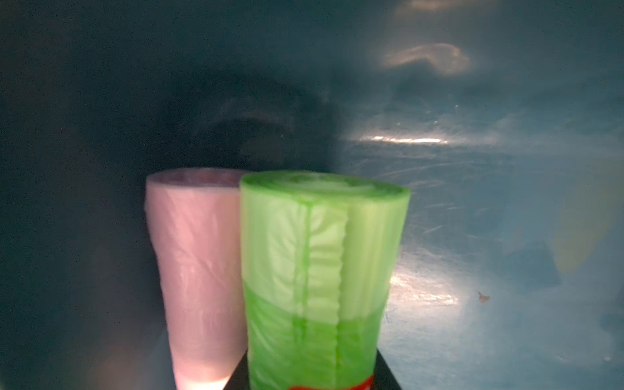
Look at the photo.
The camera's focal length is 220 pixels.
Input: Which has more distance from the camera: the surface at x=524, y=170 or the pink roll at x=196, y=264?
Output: The surface at x=524, y=170
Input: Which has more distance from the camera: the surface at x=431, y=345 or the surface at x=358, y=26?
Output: The surface at x=431, y=345
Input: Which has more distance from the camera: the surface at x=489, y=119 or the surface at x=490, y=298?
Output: The surface at x=490, y=298
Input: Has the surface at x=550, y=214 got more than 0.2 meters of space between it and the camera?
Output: No
